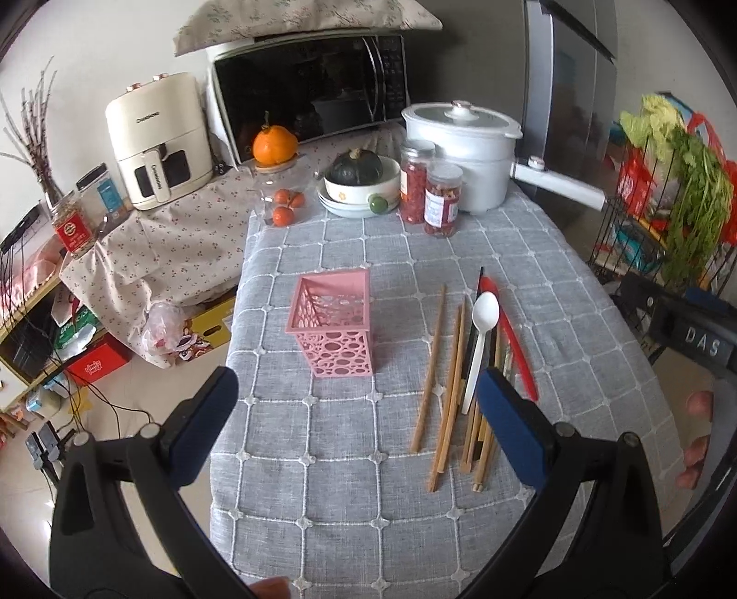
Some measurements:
Prompt: For this image, determine the depth of the pink perforated plastic holder near (334, 330).
[1] 105.3 centimetres [2] 50.7 centimetres [3] 218.9 centimetres [4] 24.4 centimetres
Response: 4

Prompt: Work out how far the white plastic spoon near (482, 337) is from the camera's viewpoint.
[1] 141.6 centimetres [2] 30.7 centimetres [3] 14.3 centimetres [4] 66.0 centimetres
Response: 2

Prompt: does the brown wooden chopsticks near (431, 364) sit closer to the lens than pixel (411, 508) does
[1] No [2] Yes
Response: 1

Prompt: What depth would a depth sensor at the camera report for pixel (447, 431)?
[1] 13.2 centimetres [2] 24.7 centimetres [3] 7.1 centimetres [4] 46.1 centimetres
Response: 2

Prompt: Tell me the distance from the viewpoint to pixel (411, 384).
[1] 142.5 centimetres [2] 29.8 centimetres [3] 50.2 centimetres [4] 84.6 centimetres
Response: 2

